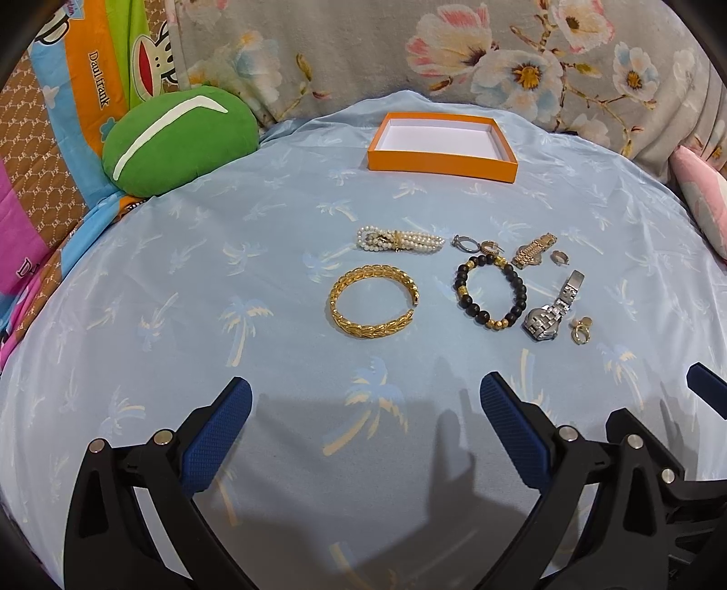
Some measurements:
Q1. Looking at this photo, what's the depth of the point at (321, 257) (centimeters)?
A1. 22.2 centimeters

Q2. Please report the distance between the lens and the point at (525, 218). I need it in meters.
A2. 0.256 meters

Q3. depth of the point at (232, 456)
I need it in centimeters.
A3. 11.3 centimeters

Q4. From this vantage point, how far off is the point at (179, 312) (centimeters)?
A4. 18.5 centimeters

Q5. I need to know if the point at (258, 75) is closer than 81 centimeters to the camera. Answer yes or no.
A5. yes

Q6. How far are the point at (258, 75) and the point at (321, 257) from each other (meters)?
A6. 0.541 meters

